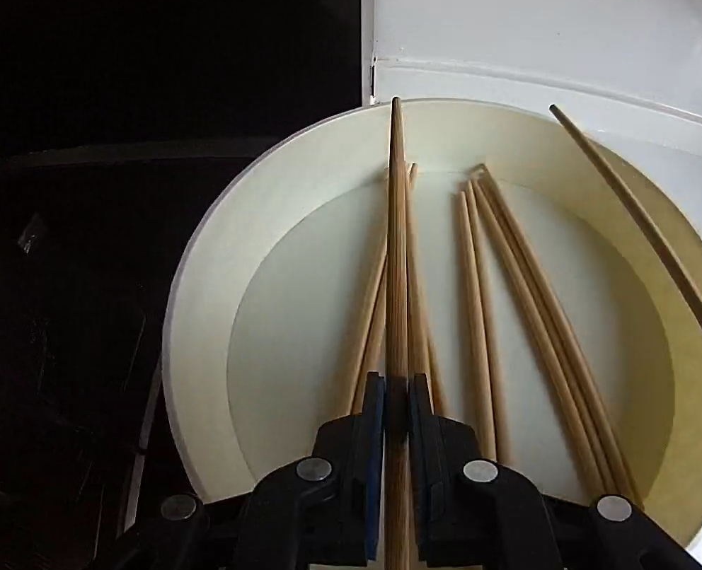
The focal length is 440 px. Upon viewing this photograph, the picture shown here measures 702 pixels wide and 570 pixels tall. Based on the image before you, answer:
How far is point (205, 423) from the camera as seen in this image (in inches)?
6.91

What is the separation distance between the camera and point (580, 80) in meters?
0.334

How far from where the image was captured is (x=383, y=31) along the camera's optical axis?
33.0cm

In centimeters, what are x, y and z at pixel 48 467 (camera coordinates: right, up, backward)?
(-17.4, -10.3, -18.7)

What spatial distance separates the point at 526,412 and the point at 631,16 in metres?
0.340

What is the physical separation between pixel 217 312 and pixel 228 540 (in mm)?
162

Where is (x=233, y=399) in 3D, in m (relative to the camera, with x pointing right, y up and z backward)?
(-0.061, -0.059, -0.215)

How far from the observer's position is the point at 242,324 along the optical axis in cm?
23.8

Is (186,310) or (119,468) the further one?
(119,468)

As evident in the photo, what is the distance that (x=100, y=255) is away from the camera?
0.979 feet

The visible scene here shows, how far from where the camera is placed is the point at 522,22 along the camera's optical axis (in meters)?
0.299

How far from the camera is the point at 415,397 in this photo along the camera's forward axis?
0.108 metres

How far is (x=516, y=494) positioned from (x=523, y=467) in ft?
0.457

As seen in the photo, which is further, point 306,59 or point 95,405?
point 306,59

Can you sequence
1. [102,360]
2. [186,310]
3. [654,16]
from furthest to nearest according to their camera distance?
1. [654,16]
2. [102,360]
3. [186,310]

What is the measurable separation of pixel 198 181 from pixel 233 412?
204mm

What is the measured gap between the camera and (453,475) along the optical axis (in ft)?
0.257

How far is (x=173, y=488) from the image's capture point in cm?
21.4

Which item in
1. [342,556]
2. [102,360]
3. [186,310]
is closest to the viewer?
[342,556]

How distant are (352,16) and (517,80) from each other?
0.177 meters

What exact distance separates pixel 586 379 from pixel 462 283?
0.089 meters

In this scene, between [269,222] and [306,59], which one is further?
[306,59]

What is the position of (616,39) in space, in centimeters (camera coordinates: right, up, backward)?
(23.1, 22.0, -28.8)
